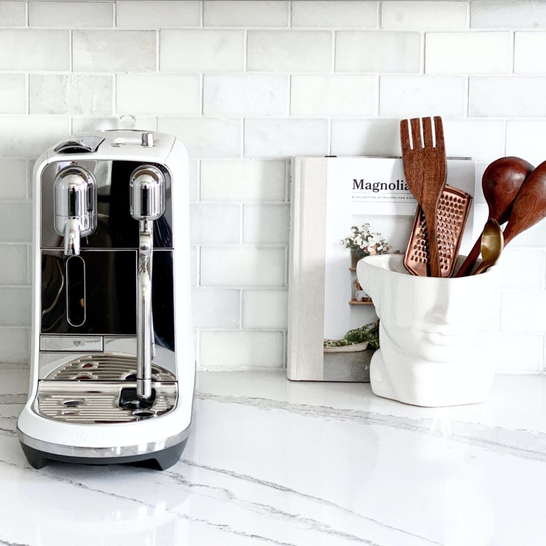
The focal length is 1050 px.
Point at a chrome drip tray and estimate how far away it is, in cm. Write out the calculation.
Position in the image: (98, 402)
Edges: (34, 402), (176, 402)
Apparent size = 176 - 34 = 142 px
Physical size ≈ 13.5 cm
Distance = focal length × physical size / apparent size = 1050 × 13.5 / 142 = 99.8 cm
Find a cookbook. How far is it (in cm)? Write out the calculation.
Position in the image: (331, 258)
Edges: (300, 379), (379, 158)
Apparent size = √((379 - 300)² + (379 - 158)²) = 235 px
Physical size ≈ 27.4 cm
Distance = focal length × physical size / apparent size = 1050 × 27.4 / 235 = 122.4 cm
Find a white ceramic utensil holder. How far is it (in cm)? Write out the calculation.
Position in the image: (428, 334)
Edges: (393, 254), (458, 404)
Apparent size = √((458 - 393)² + (404 - 254)²) = 163 px
Physical size ≈ 17.5 cm
Distance = focal length × physical size / apparent size = 1050 × 17.5 / 163 = 112.7 cm
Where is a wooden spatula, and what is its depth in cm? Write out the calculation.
Position in the image: (425, 175)
Edges: (418, 118), (436, 276)
Apparent size = √((436 - 418)² + (276 - 118)²) = 159 px
Physical size ≈ 18.2 cm
Distance = focal length × physical size / apparent size = 1050 × 18.2 / 159 = 120.2 cm
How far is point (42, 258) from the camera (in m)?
1.000
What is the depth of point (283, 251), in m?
1.257
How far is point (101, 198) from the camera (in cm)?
98.8
